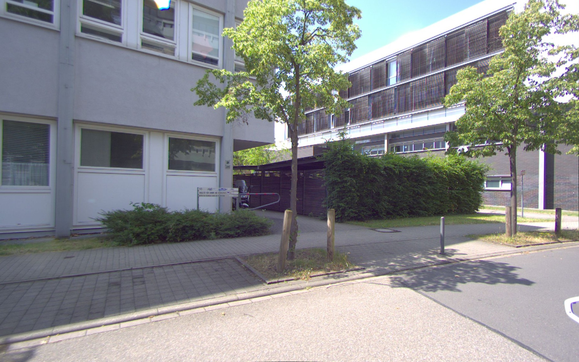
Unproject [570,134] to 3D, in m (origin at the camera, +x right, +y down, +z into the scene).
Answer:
(8.42, -1.41, 8.96)

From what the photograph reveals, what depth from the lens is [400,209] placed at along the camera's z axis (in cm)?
1379

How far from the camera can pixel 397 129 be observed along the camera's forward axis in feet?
109

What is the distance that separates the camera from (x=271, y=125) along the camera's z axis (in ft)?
38.6

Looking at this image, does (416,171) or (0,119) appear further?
(416,171)

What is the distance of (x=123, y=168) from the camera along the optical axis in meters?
9.03

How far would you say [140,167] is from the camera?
30.5 ft

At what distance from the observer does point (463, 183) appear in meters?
16.7

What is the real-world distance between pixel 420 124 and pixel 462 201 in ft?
52.3

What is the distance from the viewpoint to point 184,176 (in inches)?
396

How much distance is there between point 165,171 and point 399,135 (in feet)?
97.3

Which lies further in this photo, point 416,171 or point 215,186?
point 416,171

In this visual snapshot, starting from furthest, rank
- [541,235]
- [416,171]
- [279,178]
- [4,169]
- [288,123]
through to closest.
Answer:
[279,178] > [416,171] > [541,235] > [4,169] > [288,123]

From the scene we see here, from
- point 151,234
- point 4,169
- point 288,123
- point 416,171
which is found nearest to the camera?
point 288,123

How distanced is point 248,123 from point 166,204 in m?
4.03

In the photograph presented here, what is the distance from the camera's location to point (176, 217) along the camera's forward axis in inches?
298

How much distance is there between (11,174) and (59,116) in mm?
1850

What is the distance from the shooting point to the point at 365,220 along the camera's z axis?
1148 centimetres

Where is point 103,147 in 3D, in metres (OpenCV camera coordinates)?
(-5.60, -1.04, 8.84)

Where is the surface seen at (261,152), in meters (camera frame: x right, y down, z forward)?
(-3.49, -3.44, 34.71)

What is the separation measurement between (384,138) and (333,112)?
31.1 m

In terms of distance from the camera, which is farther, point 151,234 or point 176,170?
point 176,170

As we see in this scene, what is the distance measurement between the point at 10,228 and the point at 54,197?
1201 mm
